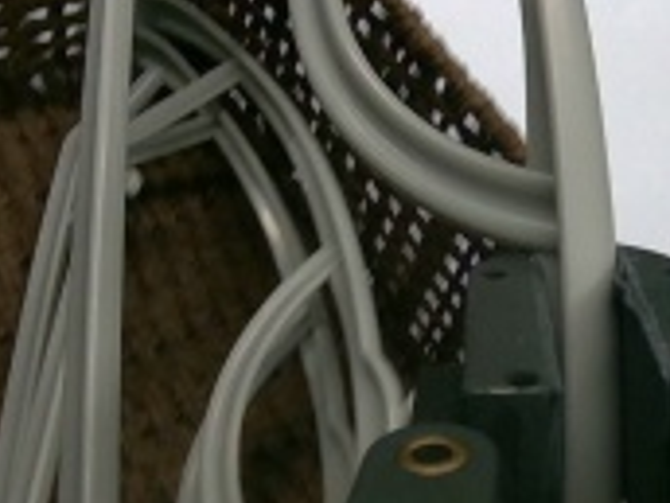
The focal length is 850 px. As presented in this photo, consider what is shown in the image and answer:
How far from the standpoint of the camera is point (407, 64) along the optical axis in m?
0.26

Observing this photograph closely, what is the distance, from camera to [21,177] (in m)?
0.33

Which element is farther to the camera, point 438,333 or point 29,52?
point 29,52

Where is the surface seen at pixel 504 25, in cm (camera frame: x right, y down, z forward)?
(9.8, -13.1, 48.0)

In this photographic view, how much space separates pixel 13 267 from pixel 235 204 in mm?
80

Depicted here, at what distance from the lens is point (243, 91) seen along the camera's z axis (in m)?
0.33

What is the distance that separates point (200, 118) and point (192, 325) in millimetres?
83

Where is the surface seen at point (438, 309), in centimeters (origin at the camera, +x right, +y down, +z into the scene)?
(3.6, 2.0, 29.2)

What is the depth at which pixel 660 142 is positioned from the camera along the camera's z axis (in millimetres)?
451

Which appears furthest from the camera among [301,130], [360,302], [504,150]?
[301,130]

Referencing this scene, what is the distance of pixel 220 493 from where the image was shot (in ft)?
0.80

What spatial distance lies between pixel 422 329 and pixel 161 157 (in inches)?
4.92

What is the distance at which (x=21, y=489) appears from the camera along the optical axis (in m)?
0.25

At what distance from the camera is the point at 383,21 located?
0.26 metres

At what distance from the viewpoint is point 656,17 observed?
0.54 metres

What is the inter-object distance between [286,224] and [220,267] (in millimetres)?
30

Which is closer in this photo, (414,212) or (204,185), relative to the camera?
(414,212)

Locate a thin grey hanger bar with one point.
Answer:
(574, 278)
